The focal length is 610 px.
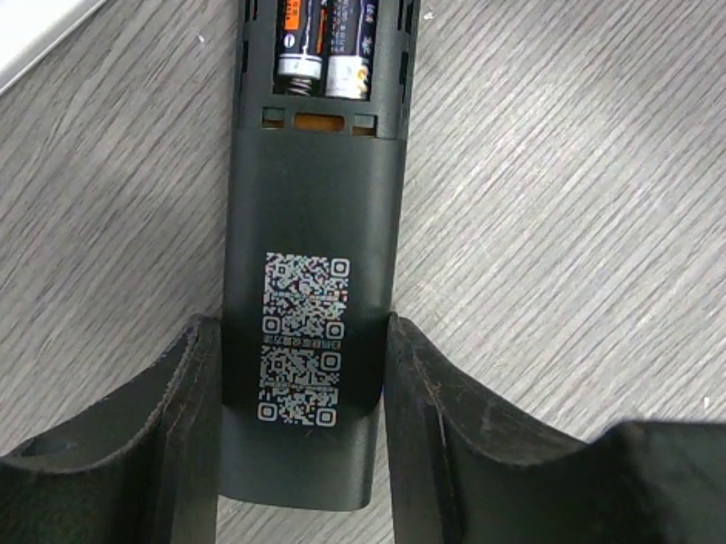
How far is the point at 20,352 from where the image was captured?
0.146m

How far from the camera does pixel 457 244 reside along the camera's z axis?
154 millimetres

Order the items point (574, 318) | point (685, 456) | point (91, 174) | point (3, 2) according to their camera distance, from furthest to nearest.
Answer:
point (574, 318) > point (91, 174) > point (3, 2) > point (685, 456)

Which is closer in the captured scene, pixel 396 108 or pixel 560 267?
pixel 396 108

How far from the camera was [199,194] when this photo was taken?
144mm

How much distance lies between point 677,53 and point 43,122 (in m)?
0.154

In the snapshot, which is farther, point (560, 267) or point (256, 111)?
point (560, 267)

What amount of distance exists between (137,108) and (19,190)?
35mm

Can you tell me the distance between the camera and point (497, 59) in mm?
146

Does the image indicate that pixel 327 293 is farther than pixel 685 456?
Yes

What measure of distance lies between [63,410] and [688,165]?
0.171 meters

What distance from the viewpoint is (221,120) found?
14.1 cm

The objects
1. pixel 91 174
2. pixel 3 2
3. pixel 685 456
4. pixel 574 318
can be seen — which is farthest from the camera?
pixel 574 318

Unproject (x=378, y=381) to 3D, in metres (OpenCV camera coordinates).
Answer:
(0.002, 0.018, 0.101)

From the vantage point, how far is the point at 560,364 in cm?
16.4

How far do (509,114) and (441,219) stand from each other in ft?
0.099

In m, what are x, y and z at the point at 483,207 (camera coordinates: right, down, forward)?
(0.030, -0.016, 0.153)

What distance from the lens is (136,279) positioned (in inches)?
5.75

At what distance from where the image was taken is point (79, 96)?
13.6 cm

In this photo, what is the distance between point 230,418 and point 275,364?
0.183 ft

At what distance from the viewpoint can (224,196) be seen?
14.4 cm

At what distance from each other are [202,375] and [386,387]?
0.032m

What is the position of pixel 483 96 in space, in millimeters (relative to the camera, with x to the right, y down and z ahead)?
(29, -42, 147)
